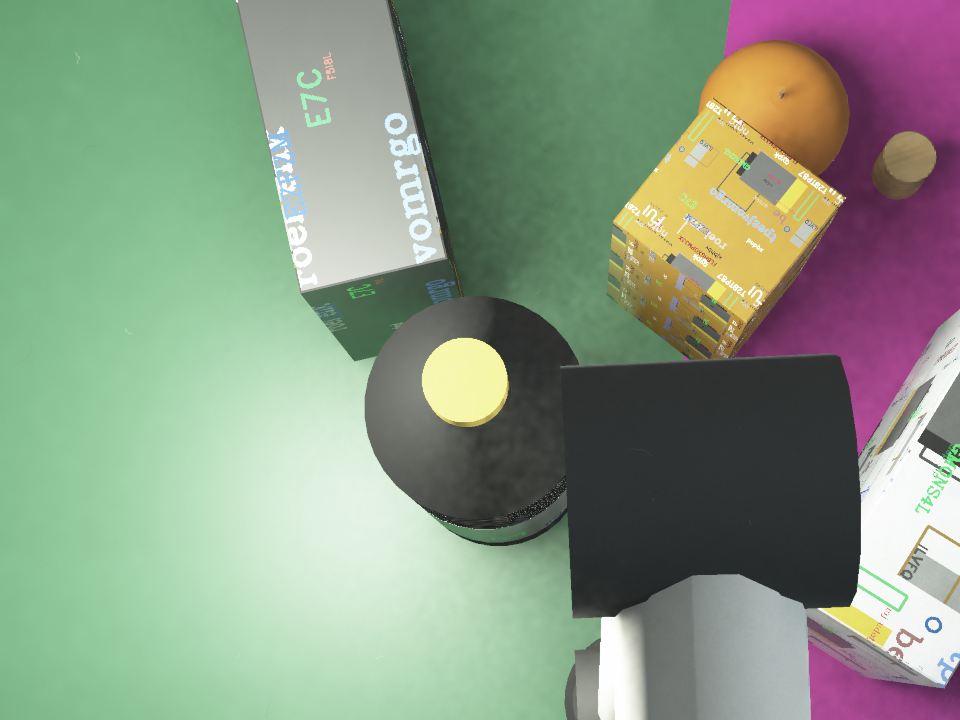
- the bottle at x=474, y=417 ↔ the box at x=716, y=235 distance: 18cm
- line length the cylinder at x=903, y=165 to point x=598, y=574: 62cm
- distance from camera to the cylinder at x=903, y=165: 96cm
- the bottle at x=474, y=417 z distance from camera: 68cm
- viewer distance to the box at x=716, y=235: 81cm
